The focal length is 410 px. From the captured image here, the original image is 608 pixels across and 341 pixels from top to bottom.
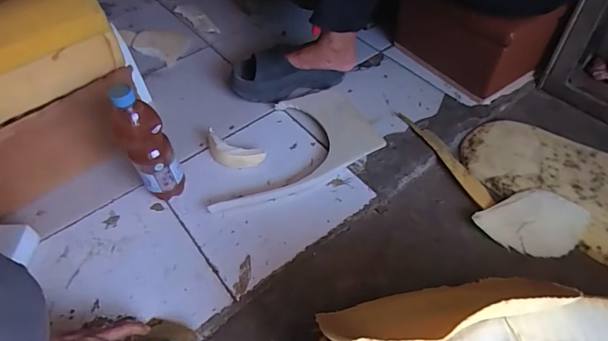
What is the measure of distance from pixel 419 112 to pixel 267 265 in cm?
44.8

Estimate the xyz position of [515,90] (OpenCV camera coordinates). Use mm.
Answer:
(458, -175, 893)

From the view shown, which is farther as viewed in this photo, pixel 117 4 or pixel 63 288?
pixel 117 4

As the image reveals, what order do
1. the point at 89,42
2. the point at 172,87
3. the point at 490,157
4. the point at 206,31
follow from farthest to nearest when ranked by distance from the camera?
the point at 206,31
the point at 172,87
the point at 490,157
the point at 89,42

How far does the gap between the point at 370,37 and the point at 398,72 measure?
0.417 feet

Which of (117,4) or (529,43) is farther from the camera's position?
(117,4)

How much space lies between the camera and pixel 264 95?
0.84m

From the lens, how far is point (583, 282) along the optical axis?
2.049 feet

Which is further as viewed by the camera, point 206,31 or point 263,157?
point 206,31

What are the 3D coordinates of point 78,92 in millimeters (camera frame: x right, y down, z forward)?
(-356, -124, 648)

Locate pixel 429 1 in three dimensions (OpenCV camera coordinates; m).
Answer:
(0.256, -0.347, 0.833)

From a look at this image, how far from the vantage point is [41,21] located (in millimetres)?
553

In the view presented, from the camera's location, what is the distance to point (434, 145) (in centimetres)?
79.3

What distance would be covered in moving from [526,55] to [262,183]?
0.58 meters

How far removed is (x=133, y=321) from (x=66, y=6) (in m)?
0.45

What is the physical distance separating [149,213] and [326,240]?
0.31 metres

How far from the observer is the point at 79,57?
2.005 ft

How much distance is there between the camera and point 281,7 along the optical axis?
933 millimetres

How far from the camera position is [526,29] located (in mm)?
749

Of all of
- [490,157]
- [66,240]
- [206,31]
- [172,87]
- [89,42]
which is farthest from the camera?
[206,31]

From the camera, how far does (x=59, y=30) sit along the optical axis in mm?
572

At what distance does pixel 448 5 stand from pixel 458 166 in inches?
12.64

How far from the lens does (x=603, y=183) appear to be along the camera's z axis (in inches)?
28.23
